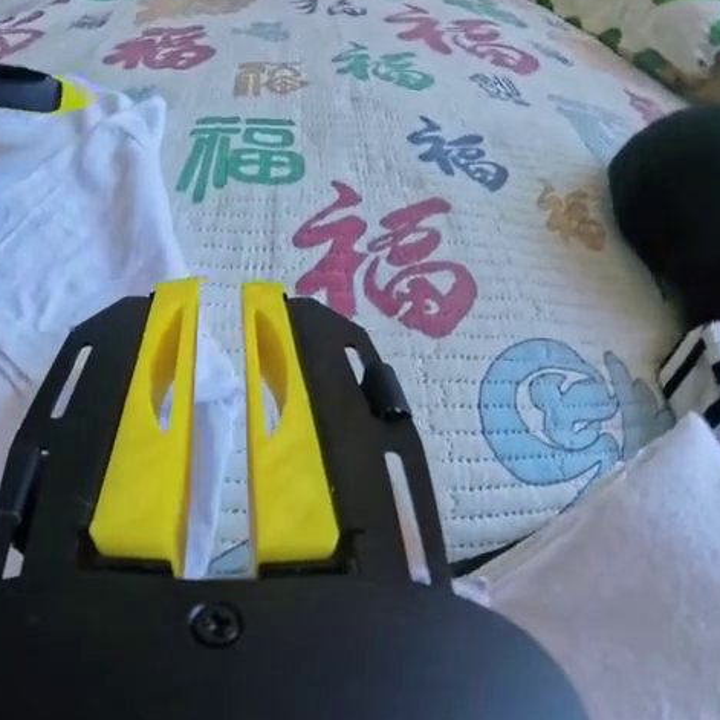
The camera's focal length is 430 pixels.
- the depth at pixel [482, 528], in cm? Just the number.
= 20.3
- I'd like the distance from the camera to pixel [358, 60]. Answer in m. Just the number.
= 0.388
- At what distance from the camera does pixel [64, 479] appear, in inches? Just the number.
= 2.3
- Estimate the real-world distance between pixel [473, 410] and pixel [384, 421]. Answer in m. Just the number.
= 0.152
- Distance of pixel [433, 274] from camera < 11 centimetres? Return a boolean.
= False
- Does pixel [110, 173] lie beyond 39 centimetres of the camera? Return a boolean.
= False
